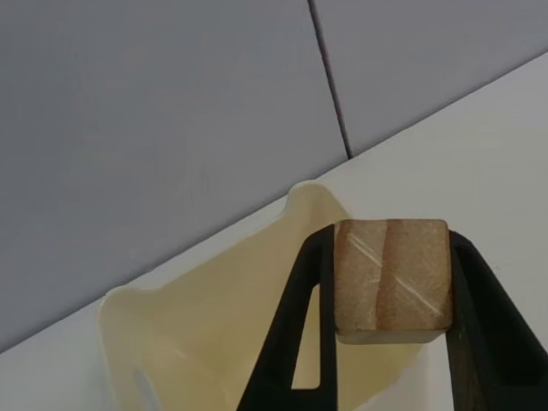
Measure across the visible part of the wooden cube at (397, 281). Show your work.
True size ~ 2.7 cm
Edge pixels: (333, 281), (451, 281)
Size in pixels = 451 - 333 = 118 px
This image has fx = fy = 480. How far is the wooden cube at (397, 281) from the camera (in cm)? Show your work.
Depth = focal length * true size / size in pixels = 480 * 2.7 / 118 = 11.0 cm
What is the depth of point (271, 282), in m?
0.259
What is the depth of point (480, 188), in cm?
35.7
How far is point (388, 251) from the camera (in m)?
0.114
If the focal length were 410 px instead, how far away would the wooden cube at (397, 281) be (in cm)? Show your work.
Depth = focal length * true size / size in pixels = 410 * 2.7 / 118 = 9.4 cm
